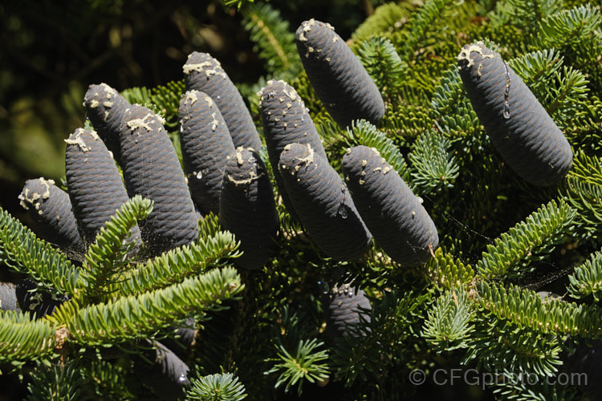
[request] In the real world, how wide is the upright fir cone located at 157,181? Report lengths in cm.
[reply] Approximately 3.8cm.
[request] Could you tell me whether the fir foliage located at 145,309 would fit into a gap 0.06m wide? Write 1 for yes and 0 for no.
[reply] 1
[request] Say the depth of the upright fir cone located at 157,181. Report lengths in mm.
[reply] Approximately 558mm.
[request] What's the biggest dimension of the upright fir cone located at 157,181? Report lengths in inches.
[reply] Approximately 3.8in.
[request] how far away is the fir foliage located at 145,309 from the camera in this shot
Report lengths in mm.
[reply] Approximately 511mm.
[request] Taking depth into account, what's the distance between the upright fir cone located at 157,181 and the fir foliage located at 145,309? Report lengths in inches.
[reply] Approximately 3.6in.
